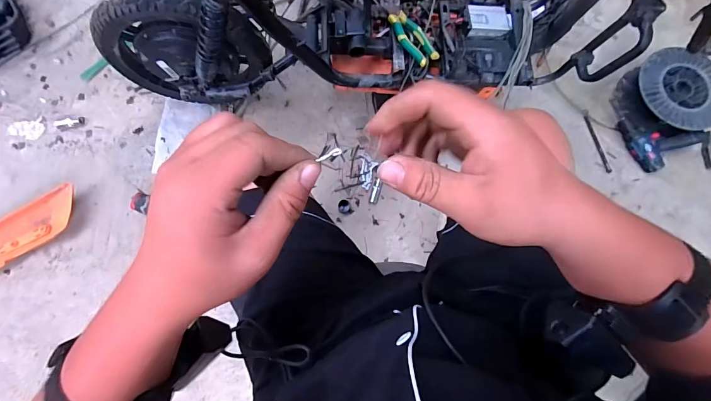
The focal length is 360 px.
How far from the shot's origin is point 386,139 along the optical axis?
0.244 metres

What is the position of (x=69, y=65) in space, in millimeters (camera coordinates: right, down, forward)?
(-923, -432, 1146)

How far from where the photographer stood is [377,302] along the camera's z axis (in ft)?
1.441

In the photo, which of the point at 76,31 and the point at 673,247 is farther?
the point at 76,31

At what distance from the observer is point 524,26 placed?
35.64 inches

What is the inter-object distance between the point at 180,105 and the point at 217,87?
34.2cm

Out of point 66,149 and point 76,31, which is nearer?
point 66,149

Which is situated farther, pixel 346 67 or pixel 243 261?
pixel 346 67

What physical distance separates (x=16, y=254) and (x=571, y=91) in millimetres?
1831

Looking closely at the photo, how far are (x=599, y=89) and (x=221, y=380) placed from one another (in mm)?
1536

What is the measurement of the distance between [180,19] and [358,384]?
779mm

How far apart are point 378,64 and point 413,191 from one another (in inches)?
32.36

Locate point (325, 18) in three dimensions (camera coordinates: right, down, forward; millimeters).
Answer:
(-71, -420, 845)

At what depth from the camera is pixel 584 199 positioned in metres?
0.227

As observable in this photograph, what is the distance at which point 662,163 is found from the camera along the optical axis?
4.066ft

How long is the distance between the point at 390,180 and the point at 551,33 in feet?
2.897

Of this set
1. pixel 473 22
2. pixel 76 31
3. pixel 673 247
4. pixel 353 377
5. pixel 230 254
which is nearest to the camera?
pixel 230 254

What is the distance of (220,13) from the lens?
63.3 cm

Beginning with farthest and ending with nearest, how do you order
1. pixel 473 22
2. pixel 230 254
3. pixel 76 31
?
pixel 76 31, pixel 473 22, pixel 230 254

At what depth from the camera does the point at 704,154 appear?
4.340ft

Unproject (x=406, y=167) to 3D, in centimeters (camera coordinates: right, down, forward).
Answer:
(3.0, -1.9, 21.4)

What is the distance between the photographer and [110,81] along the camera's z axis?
1.126 meters

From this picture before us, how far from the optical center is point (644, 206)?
1.226m
